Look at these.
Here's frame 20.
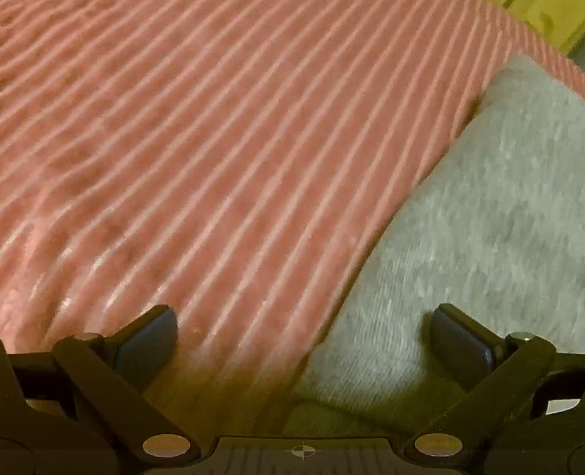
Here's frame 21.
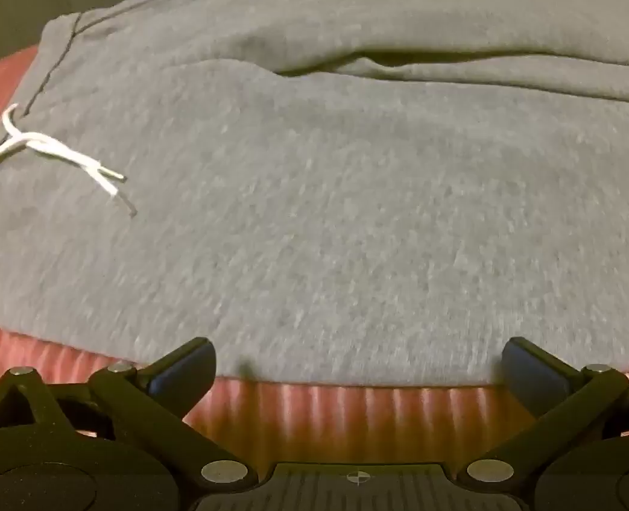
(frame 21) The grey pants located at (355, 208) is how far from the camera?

0.216 m

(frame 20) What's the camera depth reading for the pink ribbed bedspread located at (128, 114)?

0.197 m

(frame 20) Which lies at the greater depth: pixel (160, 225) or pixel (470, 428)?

Pixel (160, 225)

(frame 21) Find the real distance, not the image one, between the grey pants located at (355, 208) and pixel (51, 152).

0.223 m

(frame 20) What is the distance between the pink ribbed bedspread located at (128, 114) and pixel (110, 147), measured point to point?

0.021 m

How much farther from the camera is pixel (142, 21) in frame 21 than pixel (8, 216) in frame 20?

0.200 m

